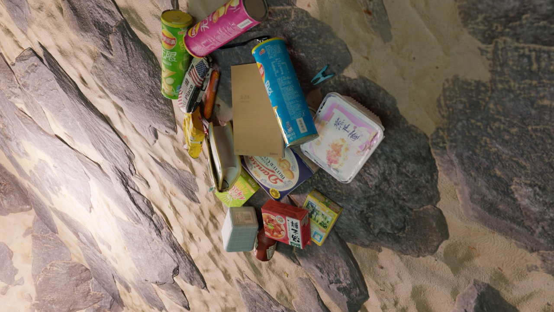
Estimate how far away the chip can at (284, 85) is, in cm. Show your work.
Opposite edges: (266, 39), (303, 143)
Real size across the line of sight ≈ 22.1 cm
Size in pixels = √((303 - 266)² + (143 - 39)²) = 110 px
Focal length ≈ 400 px
Depth = focal length × real size / size in pixels = 400 × 22.1 / 110 = 80.4 cm
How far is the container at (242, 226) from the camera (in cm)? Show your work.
Opposite edges: (239, 206), (239, 251)
Real size across the line of sight ≈ 13.1 cm
Size in pixels = 251 - 206 = 45 px
Depth = focal length × real size / size in pixels = 400 × 13.1 / 45 = 116.4 cm
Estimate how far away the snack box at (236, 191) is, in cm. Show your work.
Opposite edges: (223, 204), (251, 177)
Real size across the line of sight ≈ 11.1 cm
Size in pixels = √((251 - 223)² + (204 - 177)²) = 39 px
Depth = focal length × real size / size in pixels = 400 × 11.1 / 39 = 113.8 cm
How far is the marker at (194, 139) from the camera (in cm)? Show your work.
Opposite edges: (193, 126), (193, 152)
Real size across the line of sight ≈ 7.3 cm
Size in pixels = 152 - 126 = 26 px
Depth = focal length × real size / size in pixels = 400 × 7.3 / 26 = 112.3 cm
